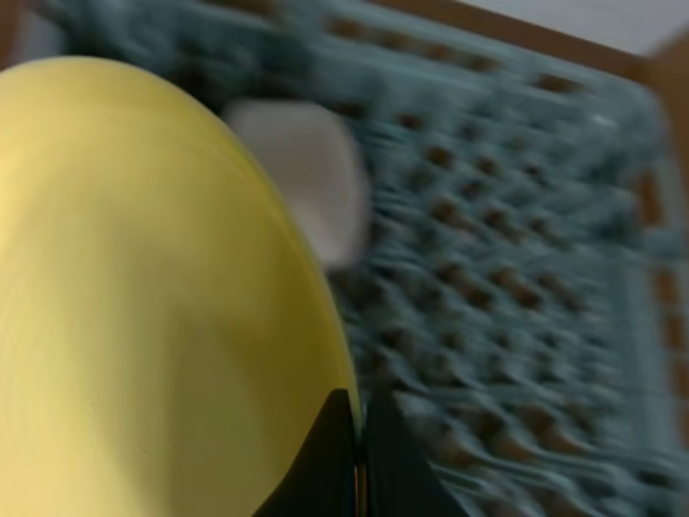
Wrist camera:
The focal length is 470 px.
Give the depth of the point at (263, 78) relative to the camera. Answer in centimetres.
That's 36.1 cm.
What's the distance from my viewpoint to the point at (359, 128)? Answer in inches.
It's 15.8 in away.
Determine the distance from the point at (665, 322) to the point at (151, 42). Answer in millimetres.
About 465 mm apart.
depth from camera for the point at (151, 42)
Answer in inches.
Roughly 12.7 in from the viewpoint.
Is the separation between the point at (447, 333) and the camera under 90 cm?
yes
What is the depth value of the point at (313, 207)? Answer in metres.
Looks like 0.300 m.
